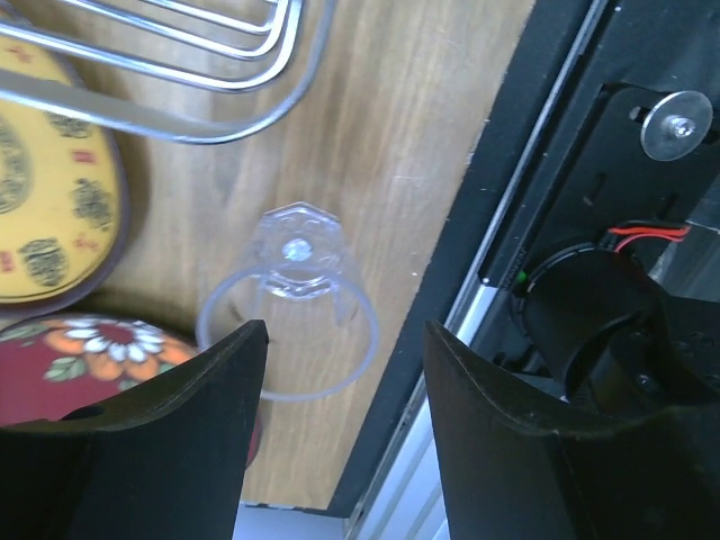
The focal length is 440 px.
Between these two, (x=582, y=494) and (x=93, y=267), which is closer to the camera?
(x=582, y=494)

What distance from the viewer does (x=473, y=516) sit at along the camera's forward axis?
84 millimetres

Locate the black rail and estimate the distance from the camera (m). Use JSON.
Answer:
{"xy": [540, 225], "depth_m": 0.221}

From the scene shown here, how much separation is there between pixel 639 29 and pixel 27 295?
29.7 centimetres

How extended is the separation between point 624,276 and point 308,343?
16.4 cm

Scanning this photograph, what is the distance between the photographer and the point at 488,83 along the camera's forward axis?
0.601 feet

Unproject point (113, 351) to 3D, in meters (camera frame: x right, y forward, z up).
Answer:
(-0.135, 0.237, -0.041)

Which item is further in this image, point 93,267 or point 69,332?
point 69,332

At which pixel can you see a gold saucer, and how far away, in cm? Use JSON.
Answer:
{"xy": [34, 215], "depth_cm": 19.8}

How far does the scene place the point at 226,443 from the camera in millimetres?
105

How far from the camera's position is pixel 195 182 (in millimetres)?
199

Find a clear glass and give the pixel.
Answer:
[290, 295]

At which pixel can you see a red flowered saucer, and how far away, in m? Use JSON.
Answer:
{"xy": [79, 362], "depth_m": 0.240}

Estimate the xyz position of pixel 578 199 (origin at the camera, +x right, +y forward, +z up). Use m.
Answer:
(0.105, 0.212, 0.037)

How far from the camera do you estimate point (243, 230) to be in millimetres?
213

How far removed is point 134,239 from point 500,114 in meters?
0.181

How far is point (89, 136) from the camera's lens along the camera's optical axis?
17.8 centimetres

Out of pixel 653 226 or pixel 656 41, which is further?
pixel 653 226

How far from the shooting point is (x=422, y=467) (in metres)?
0.317

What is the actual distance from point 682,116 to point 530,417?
19.3 centimetres

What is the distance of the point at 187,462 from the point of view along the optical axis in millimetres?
82
